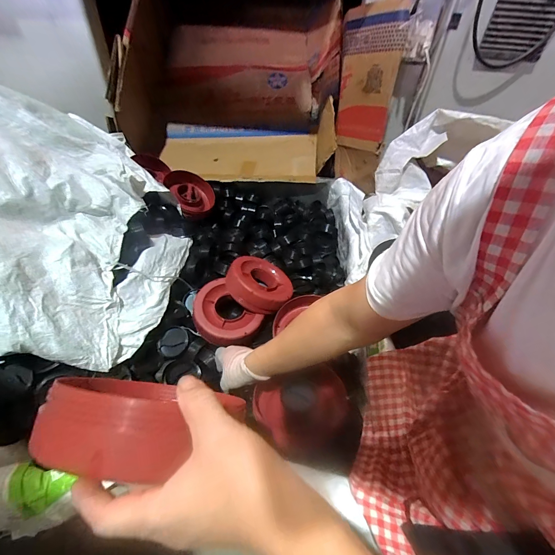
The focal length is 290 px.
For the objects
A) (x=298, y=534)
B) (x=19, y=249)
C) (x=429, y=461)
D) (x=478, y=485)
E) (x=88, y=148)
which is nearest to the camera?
(x=298, y=534)

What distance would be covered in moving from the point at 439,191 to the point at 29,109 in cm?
81.2

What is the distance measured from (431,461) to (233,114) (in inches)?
46.31

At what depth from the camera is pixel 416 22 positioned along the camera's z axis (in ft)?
2.31

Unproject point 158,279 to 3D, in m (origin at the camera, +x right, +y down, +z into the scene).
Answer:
(-0.261, 0.004, 0.645)

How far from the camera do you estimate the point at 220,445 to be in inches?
6.67

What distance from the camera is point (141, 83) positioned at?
90.5cm

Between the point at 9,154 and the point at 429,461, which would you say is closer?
the point at 429,461

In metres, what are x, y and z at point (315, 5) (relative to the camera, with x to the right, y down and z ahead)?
(0.140, -0.997, 1.079)

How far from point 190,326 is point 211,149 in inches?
26.31

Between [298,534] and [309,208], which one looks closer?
[298,534]

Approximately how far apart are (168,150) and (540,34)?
1025 mm

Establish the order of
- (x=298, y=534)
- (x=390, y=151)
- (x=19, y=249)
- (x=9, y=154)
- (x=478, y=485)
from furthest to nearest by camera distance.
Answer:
(x=390, y=151)
(x=9, y=154)
(x=19, y=249)
(x=478, y=485)
(x=298, y=534)

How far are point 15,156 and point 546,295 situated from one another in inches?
30.73

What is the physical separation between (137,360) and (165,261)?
0.730 feet

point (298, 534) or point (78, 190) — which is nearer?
point (298, 534)

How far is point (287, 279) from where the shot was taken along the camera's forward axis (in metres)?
0.73

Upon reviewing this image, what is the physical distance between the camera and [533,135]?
180 mm

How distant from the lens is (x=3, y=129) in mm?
575

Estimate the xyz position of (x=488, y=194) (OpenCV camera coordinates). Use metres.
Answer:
(0.144, -0.057, 0.202)

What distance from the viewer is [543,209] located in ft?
0.58

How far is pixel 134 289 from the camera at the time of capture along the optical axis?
1.969 feet

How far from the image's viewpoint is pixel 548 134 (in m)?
0.17
